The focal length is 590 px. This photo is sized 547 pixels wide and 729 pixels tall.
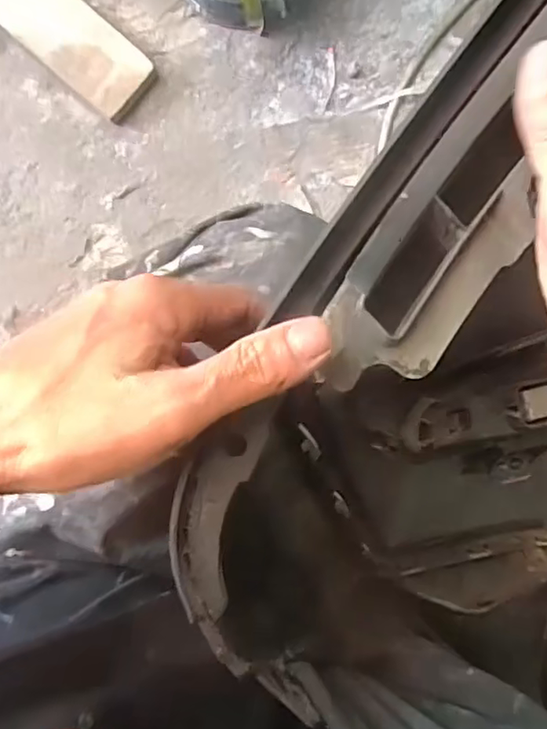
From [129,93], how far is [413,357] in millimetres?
545

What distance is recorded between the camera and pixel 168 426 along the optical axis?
7.53 inches

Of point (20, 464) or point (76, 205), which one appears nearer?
point (20, 464)

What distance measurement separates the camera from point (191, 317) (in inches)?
9.09

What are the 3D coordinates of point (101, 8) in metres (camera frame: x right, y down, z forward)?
(-0.182, -0.382, 0.657)

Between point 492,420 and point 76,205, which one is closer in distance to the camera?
point 492,420

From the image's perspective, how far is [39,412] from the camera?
18.5 centimetres

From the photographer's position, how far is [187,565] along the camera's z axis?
221 mm

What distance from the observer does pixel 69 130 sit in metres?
0.675

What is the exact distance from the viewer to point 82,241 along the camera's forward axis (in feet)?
2.197

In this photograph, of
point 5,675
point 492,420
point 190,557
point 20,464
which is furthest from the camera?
point 492,420

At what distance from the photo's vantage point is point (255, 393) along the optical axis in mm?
203

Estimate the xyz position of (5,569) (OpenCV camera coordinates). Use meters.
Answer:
(-0.162, 0.125, 0.375)

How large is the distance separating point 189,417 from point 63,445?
0.125 ft

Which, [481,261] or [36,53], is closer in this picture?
[481,261]

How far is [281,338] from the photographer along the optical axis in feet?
0.678

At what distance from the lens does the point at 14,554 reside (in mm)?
376

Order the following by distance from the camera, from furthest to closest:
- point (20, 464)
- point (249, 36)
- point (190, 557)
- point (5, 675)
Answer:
point (249, 36)
point (5, 675)
point (190, 557)
point (20, 464)

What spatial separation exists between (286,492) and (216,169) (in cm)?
41.1

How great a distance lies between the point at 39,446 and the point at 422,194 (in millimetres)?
163

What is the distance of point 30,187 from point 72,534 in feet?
1.510

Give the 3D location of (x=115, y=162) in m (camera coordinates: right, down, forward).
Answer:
(-0.170, -0.221, 0.668)

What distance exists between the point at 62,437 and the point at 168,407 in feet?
0.106
